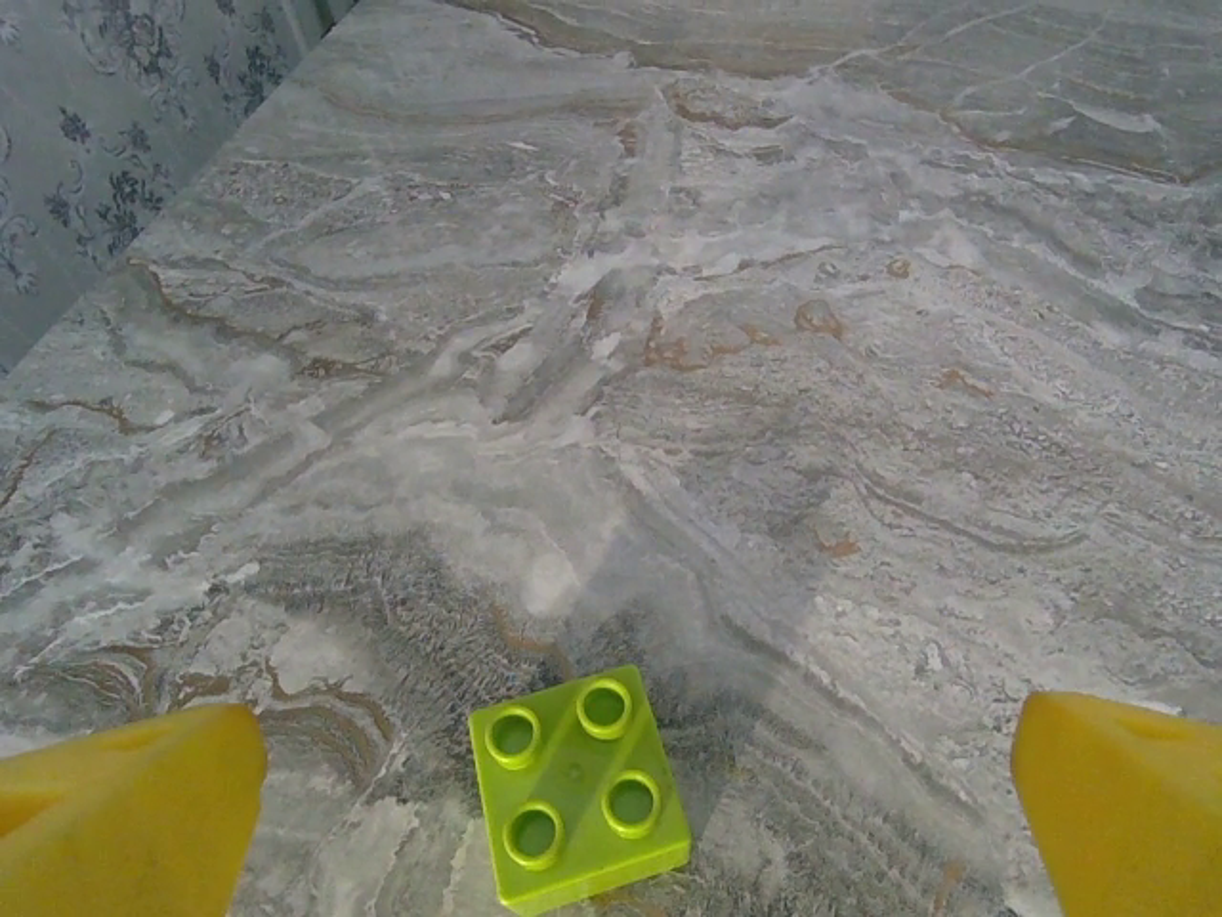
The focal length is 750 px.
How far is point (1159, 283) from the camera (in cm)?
21.6
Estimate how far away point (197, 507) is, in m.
0.19
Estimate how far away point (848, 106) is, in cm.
28.6
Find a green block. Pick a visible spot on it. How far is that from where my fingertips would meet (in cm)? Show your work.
Where the fingertips would meet: pixel (631, 741), depth ≈ 9.3 cm
Green block: pixel (577, 788), depth ≈ 12.4 cm
Ahead = object depth - fingertip depth = 12.4 - 9.3 = 3.1 cm
Right of the fingertips ≈ -0.8 cm
Down from the fingertips ≈ 1.9 cm
Total distance = √(ahead² + right² + down²) = √(3.1² + (-0.8)² + 1.9²) = 3.7 cm
